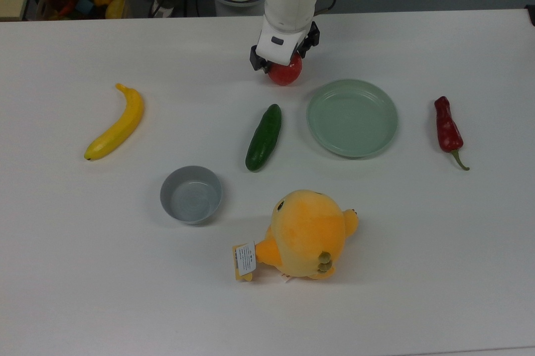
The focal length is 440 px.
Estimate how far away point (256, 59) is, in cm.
88.9
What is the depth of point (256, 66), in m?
0.921
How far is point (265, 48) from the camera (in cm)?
78.2
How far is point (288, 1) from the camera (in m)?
0.682
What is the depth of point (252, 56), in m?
0.914
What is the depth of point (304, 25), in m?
0.769
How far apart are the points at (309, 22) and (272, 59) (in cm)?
8.9
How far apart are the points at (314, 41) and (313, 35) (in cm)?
2.6
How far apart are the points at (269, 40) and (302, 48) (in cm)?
16.0
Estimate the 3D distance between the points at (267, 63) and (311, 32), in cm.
11.0
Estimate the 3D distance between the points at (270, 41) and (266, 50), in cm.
1.7
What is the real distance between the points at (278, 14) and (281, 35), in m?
0.053
